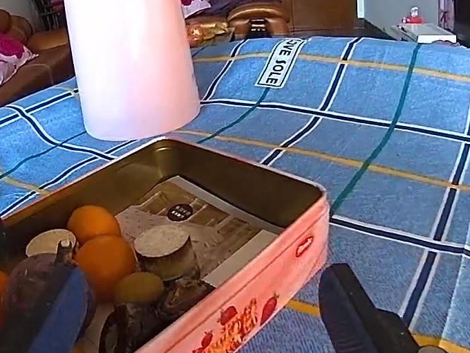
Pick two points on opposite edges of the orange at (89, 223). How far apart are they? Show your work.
Actual size ≈ 3.2 cm
Edges: (67, 229), (114, 217)
Size in pixels = √((114 − 67)² + (229 − 217)²) = 49 px
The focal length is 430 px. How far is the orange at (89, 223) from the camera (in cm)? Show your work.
Distance from the camera = focal length × actual size ÷ size in pixels = 430 × 3.2 ÷ 49 = 28.1 cm
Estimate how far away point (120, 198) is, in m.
0.316
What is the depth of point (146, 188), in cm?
33.1
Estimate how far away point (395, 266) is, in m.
0.227
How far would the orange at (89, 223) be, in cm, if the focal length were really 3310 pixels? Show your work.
Distance from the camera = focal length × actual size ÷ size in pixels = 3310 × 3.2 ÷ 49 = 216.2 cm
